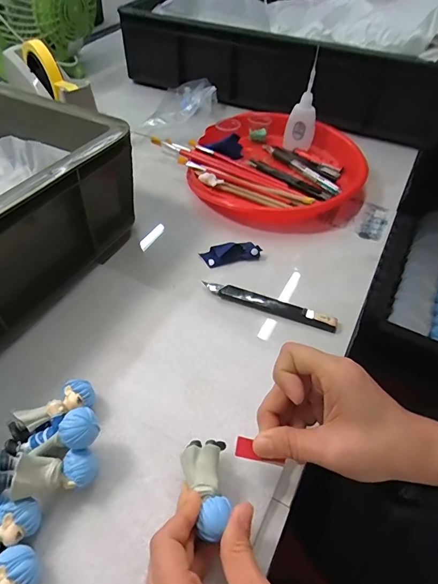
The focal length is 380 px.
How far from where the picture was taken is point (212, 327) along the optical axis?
37.5 cm

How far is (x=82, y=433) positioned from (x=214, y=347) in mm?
138

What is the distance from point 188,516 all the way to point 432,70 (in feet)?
2.08

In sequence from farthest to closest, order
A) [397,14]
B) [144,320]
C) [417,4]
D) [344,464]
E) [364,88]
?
[397,14] > [417,4] > [364,88] > [144,320] > [344,464]

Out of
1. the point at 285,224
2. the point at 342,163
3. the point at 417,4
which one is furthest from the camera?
the point at 417,4

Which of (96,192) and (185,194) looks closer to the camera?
(96,192)

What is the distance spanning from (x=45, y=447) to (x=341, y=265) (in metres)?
0.34

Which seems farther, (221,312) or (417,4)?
(417,4)

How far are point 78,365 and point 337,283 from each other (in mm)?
281

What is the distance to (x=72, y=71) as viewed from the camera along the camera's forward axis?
74.7 cm

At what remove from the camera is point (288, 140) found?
59.6 cm

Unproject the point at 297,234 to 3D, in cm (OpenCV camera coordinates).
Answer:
(9.5, -6.9, 46.7)

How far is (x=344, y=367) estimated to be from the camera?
0.800ft

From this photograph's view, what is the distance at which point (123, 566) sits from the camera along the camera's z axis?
0.804 ft

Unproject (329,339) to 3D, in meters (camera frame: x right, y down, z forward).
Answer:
(0.108, 0.047, 0.375)

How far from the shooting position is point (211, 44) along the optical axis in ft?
2.06

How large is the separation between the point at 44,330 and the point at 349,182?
17.21 inches

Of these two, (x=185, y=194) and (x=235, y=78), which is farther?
(x=235, y=78)

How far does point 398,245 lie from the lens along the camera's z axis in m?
0.73

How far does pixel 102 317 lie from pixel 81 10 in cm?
63.2

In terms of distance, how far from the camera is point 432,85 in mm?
548

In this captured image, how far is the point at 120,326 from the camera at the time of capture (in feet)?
1.24

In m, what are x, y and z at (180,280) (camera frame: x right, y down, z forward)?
(-0.042, -0.012, 0.417)
